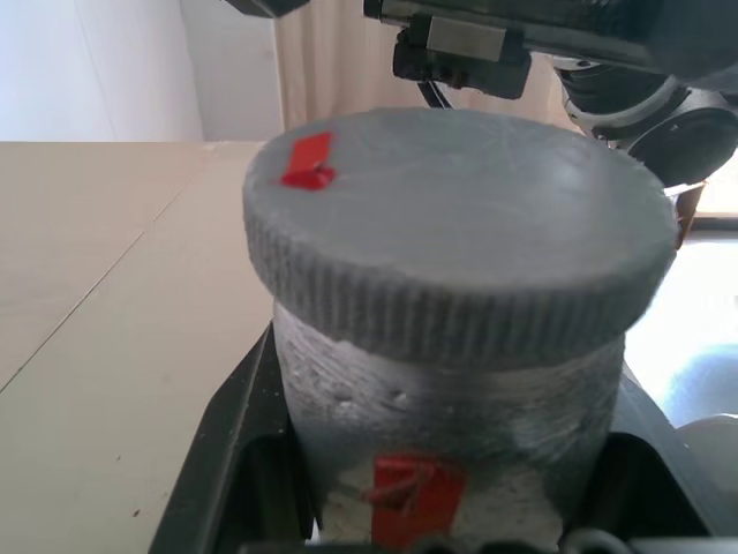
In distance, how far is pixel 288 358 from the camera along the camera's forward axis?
60 millimetres

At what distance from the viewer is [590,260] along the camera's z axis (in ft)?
0.175

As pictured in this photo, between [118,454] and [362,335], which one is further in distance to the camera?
[118,454]

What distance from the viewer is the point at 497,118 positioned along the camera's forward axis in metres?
0.075

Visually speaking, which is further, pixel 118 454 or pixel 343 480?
pixel 118 454

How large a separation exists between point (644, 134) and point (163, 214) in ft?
1.421

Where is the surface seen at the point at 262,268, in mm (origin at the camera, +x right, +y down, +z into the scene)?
(-14, -1, 60)

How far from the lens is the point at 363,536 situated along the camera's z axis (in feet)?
0.209

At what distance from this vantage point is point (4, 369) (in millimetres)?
282

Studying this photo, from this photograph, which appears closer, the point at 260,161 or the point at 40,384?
the point at 260,161

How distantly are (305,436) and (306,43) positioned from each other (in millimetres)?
1099

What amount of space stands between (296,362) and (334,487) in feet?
0.061

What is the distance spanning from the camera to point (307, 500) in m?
0.067

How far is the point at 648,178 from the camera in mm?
68

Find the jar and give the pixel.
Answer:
(445,426)

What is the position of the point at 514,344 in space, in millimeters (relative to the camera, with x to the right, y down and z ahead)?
(17, 8, 55)

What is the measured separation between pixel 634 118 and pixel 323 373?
26.1 centimetres

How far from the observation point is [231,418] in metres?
0.062
